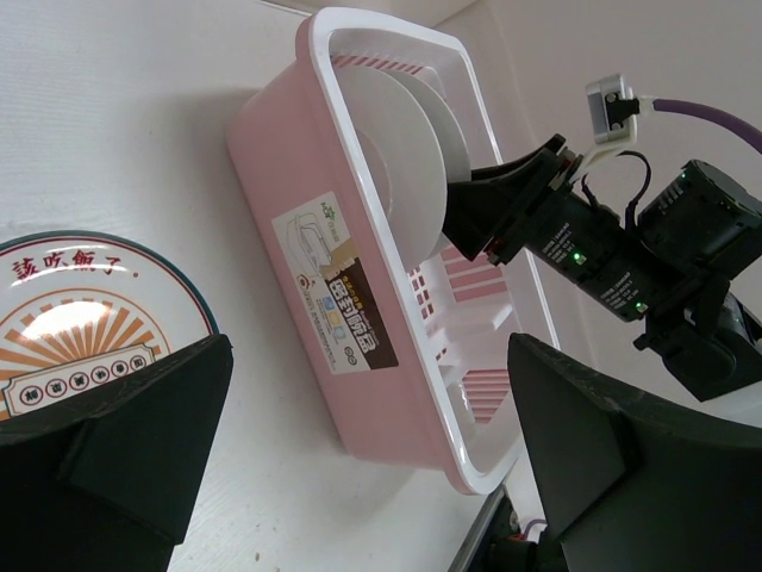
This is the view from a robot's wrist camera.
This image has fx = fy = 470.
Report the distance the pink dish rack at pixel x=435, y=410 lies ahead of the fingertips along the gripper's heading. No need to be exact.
7 centimeters
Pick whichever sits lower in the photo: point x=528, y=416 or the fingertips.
point x=528, y=416
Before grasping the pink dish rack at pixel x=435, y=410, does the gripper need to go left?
nope
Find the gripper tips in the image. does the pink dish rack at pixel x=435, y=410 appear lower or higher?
lower
